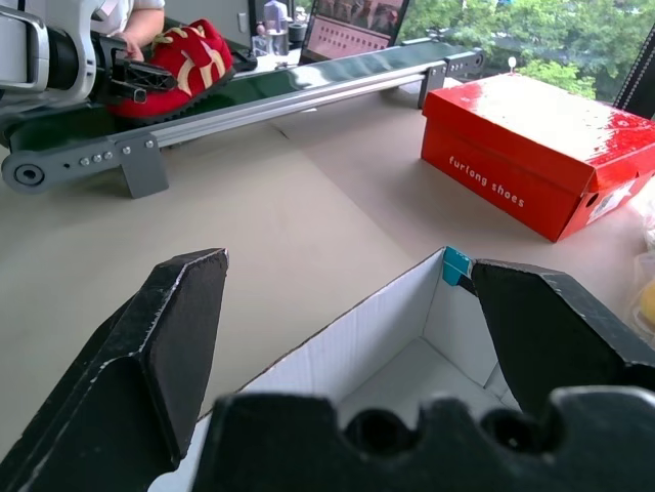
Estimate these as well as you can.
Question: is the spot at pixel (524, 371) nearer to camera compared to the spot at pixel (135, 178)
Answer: yep

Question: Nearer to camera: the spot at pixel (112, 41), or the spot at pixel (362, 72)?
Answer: the spot at pixel (112, 41)

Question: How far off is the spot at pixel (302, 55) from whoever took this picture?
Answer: 30.5 inches

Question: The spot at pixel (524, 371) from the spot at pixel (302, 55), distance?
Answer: 31.6 inches

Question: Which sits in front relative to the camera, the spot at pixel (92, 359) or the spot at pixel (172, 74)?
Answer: the spot at pixel (92, 359)

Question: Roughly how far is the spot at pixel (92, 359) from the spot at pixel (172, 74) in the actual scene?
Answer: 15.4 inches

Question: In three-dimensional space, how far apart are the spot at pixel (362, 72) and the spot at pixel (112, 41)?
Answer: 10.8 inches

